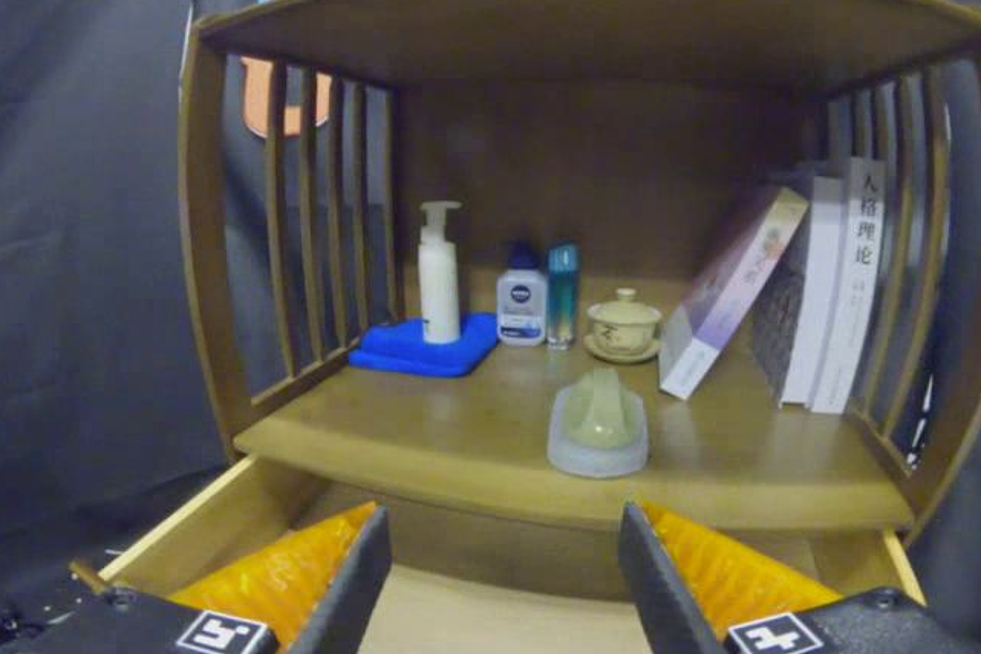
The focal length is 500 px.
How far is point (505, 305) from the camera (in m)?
0.591
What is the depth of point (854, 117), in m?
0.364
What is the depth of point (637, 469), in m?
0.334
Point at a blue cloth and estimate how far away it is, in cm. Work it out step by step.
Location: (391, 351)
Opposite edges: (349, 355), (496, 342)
Size in the image = sqrt((496 - 349)^2 + (355 - 342)^2) = 148 px
Real size ≈ 16.7 cm
Depth = focal length * real size / size in the image = 500 * 16.7 / 148 = 56.4 cm
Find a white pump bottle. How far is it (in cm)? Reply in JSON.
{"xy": [438, 251], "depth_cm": 54.9}
